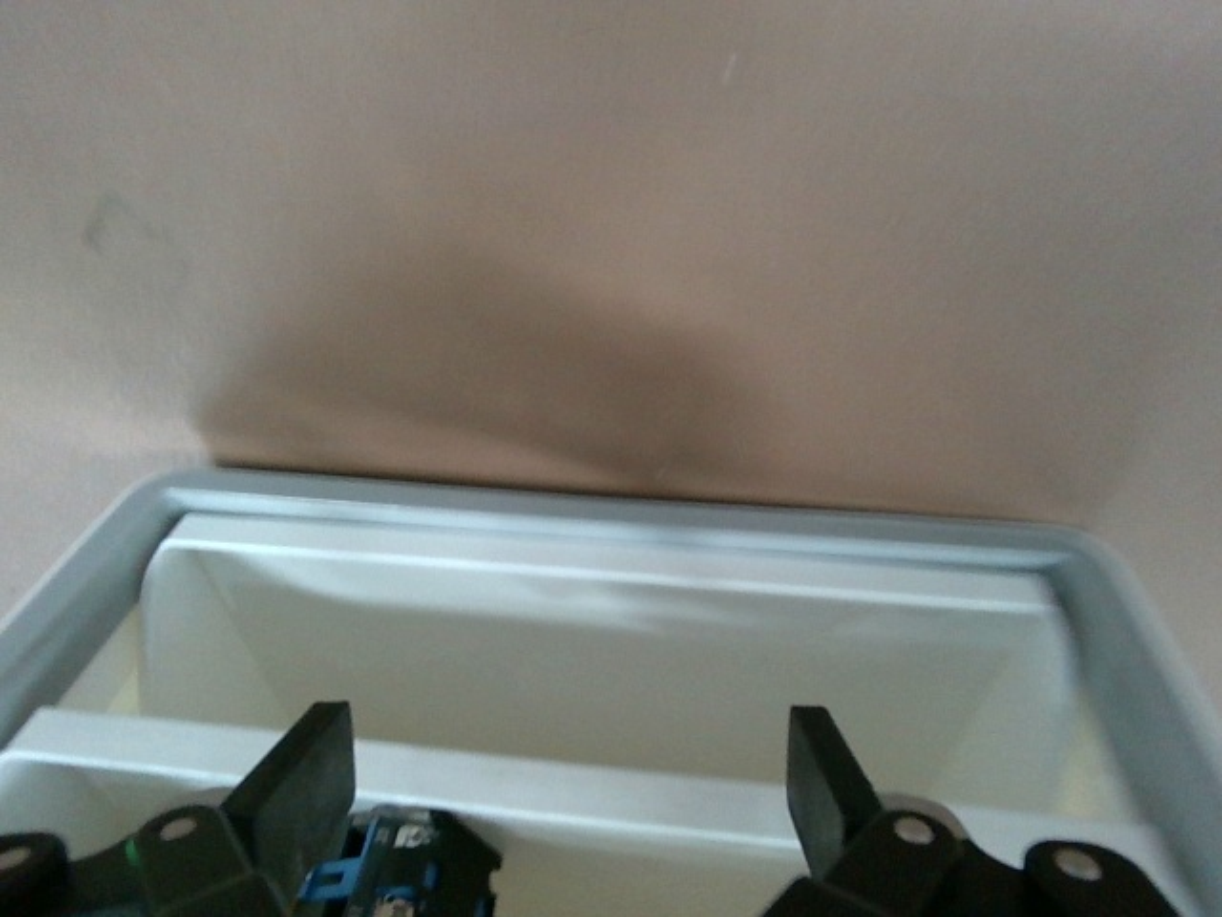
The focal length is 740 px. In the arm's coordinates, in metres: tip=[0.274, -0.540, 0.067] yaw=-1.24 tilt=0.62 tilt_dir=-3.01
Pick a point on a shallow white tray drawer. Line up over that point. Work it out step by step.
Shallow white tray drawer: at (611, 520)
Where the gripper would land: (570, 746)
Error right in the image ≈ 0.001 m
Error up in the image ≈ 0.007 m
Image right, in the arm's axes = (cos(yaw), sin(yaw)) = (cos(-1.24), sin(-1.24)) = (0.325, -0.946)
Image up, in the arm's axes = (-sin(yaw), cos(yaw)) = (0.946, 0.325)
Move = error right × image right + error up × image up = 0.001 × (0.325, -0.946) + 0.007 × (0.946, 0.325) = (0.007, 0.001) m
Target = tip + move = (0.274, -0.540) + (0.007, 0.001) = (0.281, -0.539) m
Length of the move = √(0.007² + 0.001²) = 0.007 m
Lined up before moving (within 0.02 m)? 0.007 < 0.02, so yes
